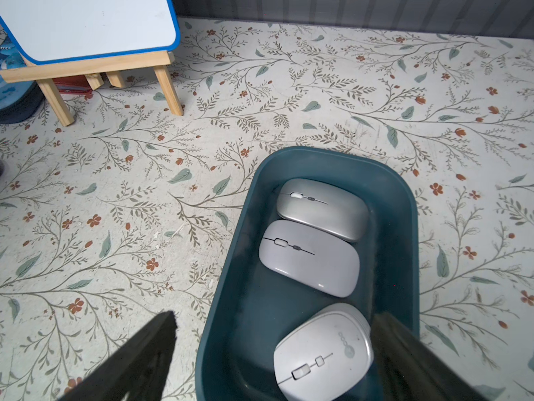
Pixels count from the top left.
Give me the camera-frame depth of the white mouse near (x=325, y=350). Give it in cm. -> I'd estimate 19.7 centimeters.
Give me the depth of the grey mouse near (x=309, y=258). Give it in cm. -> I'd estimate 23.8 centimeters.
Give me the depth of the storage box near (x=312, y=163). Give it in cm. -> I'd estimate 27.1 centimeters.
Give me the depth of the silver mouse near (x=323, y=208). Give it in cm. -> I'd estimate 26.1 centimeters.
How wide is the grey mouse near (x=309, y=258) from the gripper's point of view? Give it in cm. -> 5.6 centimeters, roughly.
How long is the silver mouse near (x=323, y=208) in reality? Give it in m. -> Roughly 0.109 meters.
